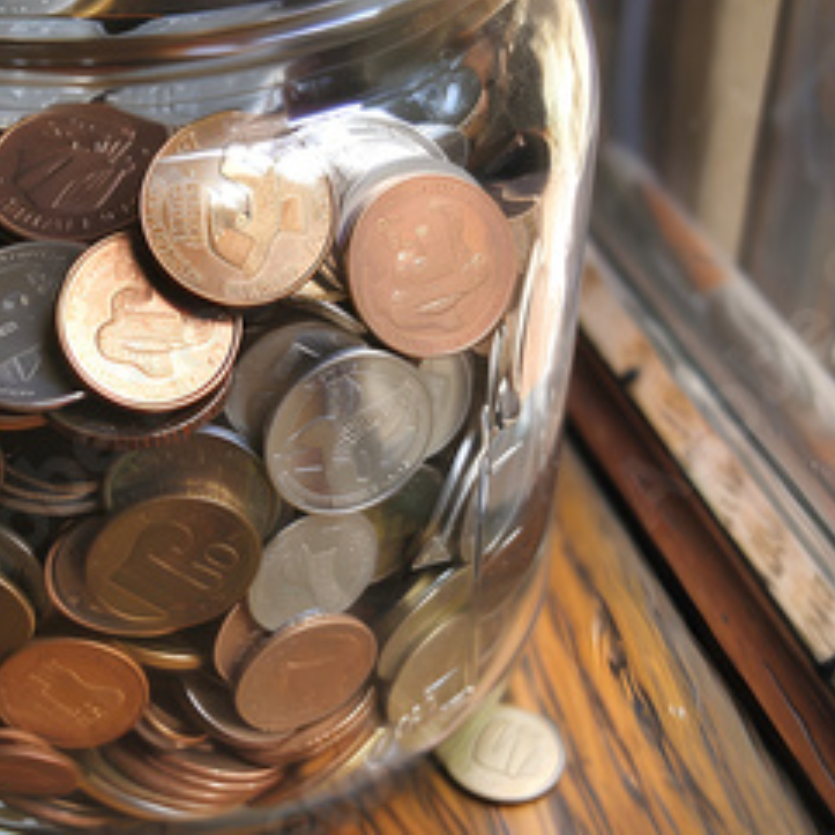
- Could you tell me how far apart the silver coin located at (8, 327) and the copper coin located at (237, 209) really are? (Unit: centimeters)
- 2.8 cm
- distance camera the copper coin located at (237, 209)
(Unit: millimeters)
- 269 mm
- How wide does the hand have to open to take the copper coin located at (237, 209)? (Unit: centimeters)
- 2.1 cm
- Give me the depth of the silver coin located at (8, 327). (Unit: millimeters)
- 269 mm
